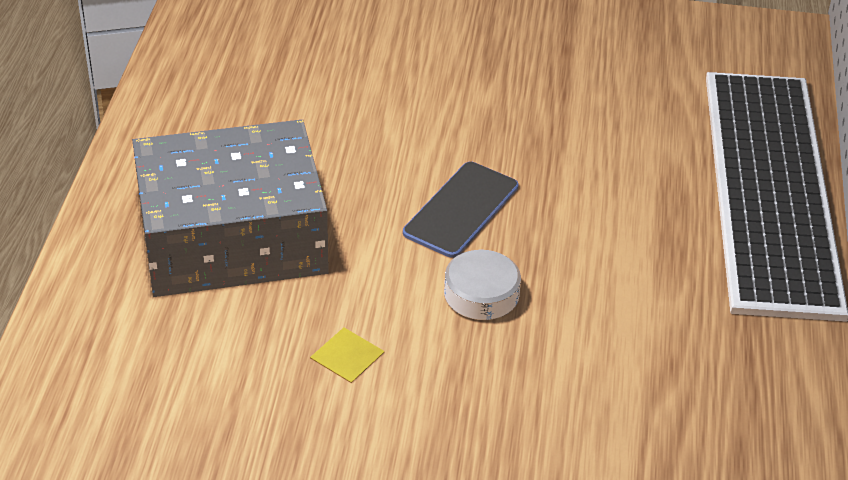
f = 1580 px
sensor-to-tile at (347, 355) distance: 171 centimeters.
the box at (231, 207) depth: 173 centimeters.
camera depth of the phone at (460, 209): 187 centimeters.
